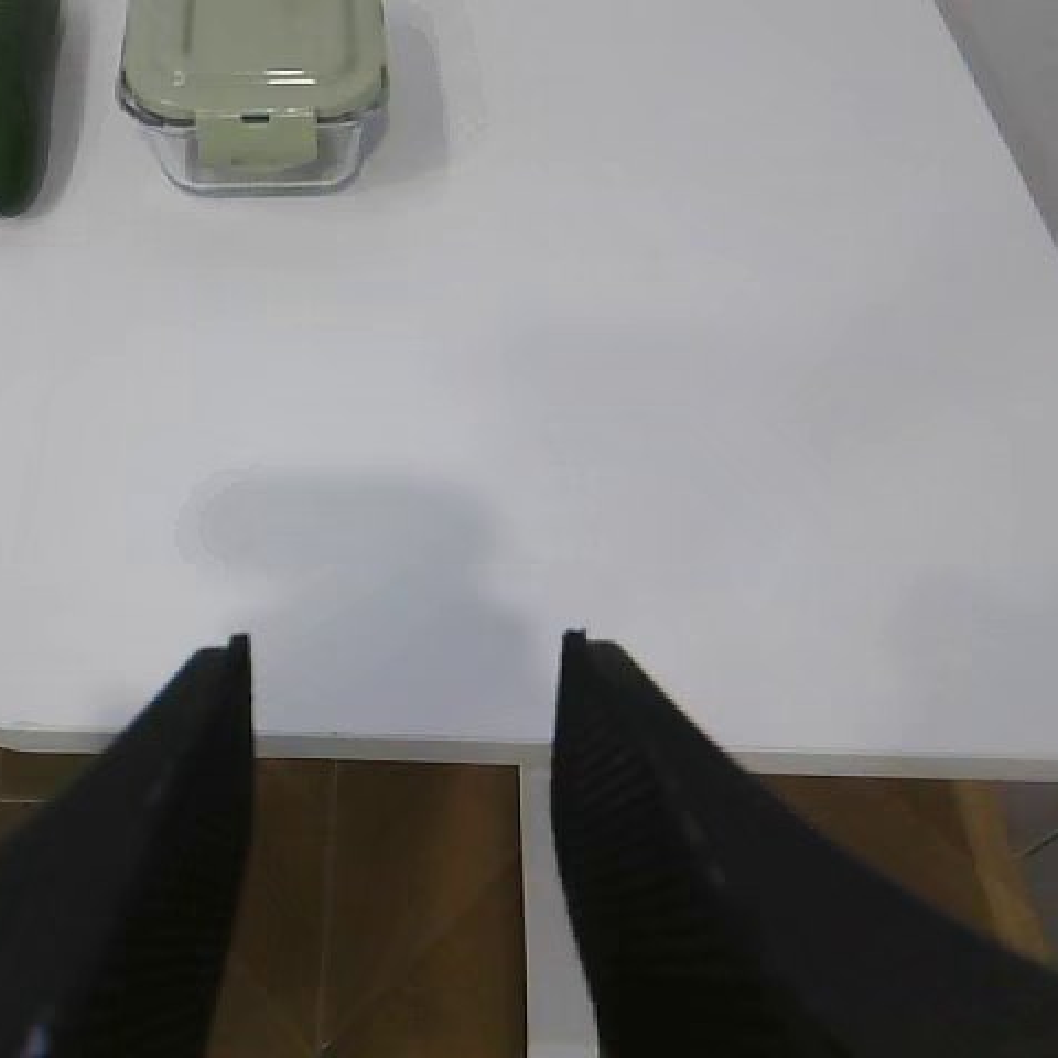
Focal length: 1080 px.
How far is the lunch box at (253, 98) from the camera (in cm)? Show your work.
True size ≈ 10.5 cm
Opposite edges: (117, 98), (389, 98)
Size in pixels = 389 - 117 = 272 px
Depth = focal length × true size / size in pixels = 1080 × 10.5 / 272 = 41.7 cm
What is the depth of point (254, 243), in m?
0.445
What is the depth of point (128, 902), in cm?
7.3
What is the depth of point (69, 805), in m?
0.085
